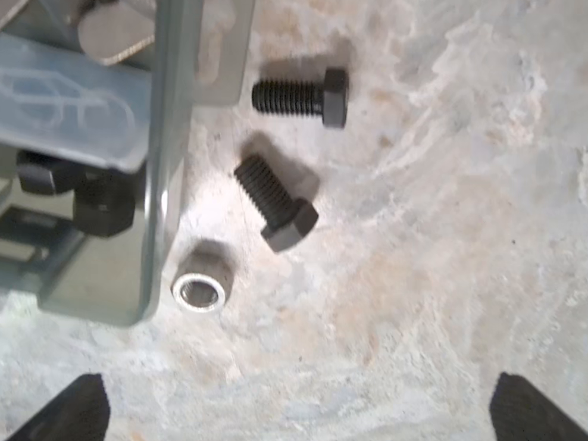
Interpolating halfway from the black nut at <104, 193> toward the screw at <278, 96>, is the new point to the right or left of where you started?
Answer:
Right.
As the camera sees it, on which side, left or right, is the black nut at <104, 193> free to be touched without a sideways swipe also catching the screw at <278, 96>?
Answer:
Left.
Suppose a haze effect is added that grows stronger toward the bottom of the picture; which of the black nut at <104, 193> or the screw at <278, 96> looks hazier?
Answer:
The black nut.
